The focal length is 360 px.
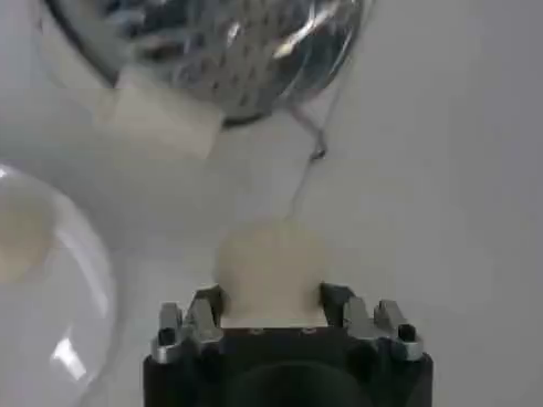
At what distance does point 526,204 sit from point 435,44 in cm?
51.7

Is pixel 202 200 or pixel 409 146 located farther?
pixel 409 146

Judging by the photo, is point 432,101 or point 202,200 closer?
point 202,200

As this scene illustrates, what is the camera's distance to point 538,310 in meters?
1.004

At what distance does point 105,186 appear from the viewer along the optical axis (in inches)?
16.60

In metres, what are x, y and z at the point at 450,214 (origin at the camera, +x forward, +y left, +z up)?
(0.788, -0.384, -0.023)

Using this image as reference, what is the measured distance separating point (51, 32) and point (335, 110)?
437 millimetres

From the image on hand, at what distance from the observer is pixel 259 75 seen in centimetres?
29.1

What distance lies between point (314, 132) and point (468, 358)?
2.126 feet

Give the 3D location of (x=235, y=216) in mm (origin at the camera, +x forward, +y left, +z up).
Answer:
(517, 53, -18)

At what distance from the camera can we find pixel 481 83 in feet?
2.779

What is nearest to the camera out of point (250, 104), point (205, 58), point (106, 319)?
point (205, 58)

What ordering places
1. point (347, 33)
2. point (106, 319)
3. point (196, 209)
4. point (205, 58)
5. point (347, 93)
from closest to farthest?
point (205, 58), point (347, 33), point (106, 319), point (196, 209), point (347, 93)

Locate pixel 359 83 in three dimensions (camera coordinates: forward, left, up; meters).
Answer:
(0.654, -0.157, 0.214)

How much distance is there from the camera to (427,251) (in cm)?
74.6

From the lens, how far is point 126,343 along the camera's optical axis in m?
0.429

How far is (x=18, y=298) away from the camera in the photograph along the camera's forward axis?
1.200ft

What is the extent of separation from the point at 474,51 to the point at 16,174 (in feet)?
3.003

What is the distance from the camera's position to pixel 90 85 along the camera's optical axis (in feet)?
1.124

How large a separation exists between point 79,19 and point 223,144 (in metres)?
0.265

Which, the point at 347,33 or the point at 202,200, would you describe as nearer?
the point at 347,33

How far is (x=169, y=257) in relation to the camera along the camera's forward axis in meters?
0.464

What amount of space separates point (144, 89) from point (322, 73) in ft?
0.527
